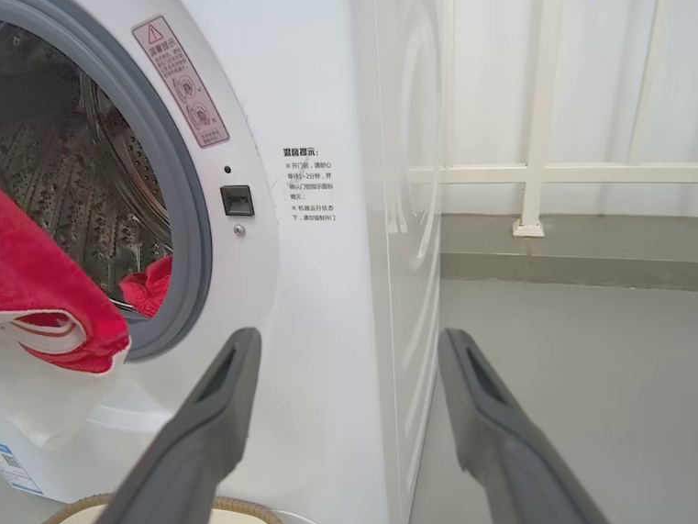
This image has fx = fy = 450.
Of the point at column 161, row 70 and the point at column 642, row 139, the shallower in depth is the point at column 161, row 70.
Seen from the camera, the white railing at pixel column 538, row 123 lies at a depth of 95 centimetres.
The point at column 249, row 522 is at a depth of 44 centimetres.
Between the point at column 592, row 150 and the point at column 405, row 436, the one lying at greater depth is the point at column 592, row 150.
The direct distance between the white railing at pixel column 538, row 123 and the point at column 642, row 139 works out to 27 centimetres.
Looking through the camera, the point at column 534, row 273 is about 100 centimetres away.
